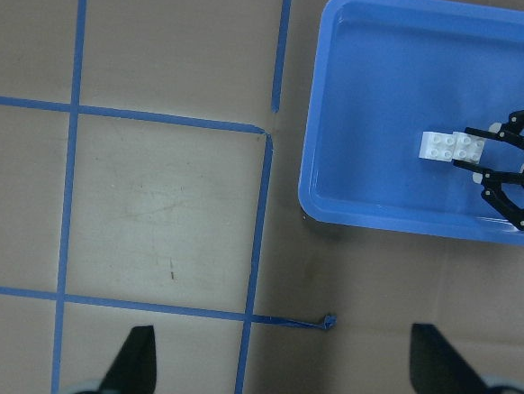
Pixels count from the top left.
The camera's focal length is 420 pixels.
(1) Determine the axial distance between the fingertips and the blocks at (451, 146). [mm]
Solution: approx. 338 mm
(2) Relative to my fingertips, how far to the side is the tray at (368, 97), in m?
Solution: right: 0.128 m
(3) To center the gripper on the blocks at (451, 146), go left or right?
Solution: right
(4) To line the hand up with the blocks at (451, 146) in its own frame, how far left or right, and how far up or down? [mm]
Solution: right: 222 mm; up: 61 mm
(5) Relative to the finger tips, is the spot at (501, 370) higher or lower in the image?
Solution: lower
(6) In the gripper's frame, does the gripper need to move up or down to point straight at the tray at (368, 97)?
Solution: up
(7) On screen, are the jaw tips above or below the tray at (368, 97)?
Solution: below
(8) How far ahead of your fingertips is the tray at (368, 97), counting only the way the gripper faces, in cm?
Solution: approx. 35.8 cm
